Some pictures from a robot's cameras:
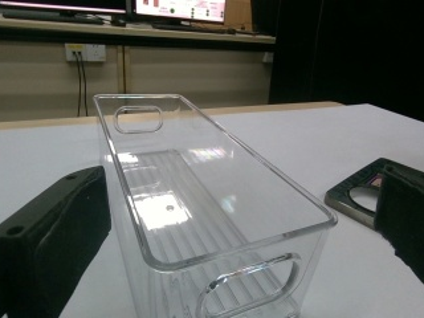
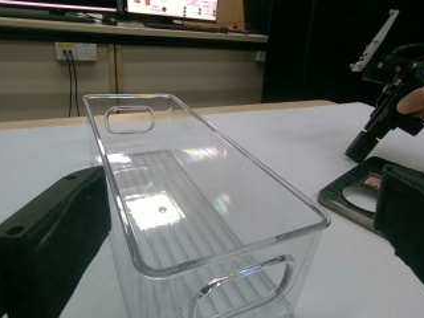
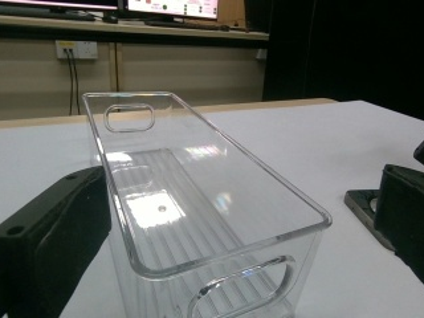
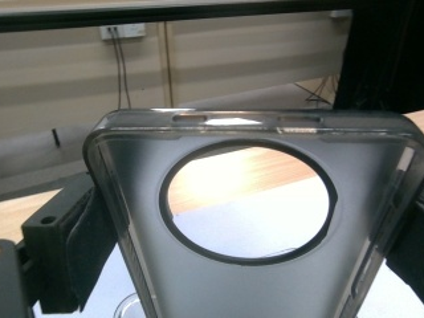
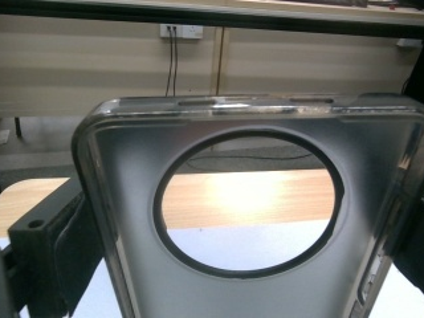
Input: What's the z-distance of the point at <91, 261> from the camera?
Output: Estimated at 7.7 cm.
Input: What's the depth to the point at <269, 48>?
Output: About 132.3 cm.
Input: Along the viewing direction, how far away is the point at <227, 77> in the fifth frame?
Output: Roughly 135.9 cm.
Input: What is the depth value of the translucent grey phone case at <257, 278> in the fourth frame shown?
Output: The depth is 8.9 cm.
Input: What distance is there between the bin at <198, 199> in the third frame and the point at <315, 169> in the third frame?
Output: 16.7 cm or so.
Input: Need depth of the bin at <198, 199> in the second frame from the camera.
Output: Roughly 28.1 cm.
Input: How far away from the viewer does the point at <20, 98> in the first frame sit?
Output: About 128.2 cm from the camera.
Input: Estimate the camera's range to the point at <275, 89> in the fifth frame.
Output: Depth: 144.7 cm.
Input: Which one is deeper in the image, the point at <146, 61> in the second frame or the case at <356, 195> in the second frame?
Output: It would be the point at <146, 61> in the second frame.
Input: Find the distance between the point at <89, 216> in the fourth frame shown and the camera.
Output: It's about 7.2 cm away.
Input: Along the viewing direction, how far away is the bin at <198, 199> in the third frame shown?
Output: 27.8 cm from the camera.
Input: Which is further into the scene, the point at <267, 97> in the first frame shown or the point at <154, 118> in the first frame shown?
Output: It would be the point at <267, 97> in the first frame shown.
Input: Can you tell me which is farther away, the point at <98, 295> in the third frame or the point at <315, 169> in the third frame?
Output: The point at <315, 169> in the third frame, it's more distant.
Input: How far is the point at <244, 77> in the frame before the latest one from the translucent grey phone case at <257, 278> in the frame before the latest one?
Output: Approximately 152.3 cm.
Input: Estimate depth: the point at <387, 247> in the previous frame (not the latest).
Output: About 7.6 cm from the camera.
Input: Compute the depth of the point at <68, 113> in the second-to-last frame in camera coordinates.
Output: It's about 123.1 cm away.
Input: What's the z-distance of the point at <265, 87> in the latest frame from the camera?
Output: Looks like 143.0 cm.
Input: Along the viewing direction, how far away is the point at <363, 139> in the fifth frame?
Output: Somewhere near 6.3 cm.
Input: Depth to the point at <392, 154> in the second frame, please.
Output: Estimated at 42.9 cm.
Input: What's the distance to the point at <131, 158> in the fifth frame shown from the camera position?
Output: The camera is 6.4 cm from the point at <131, 158> in the fifth frame shown.
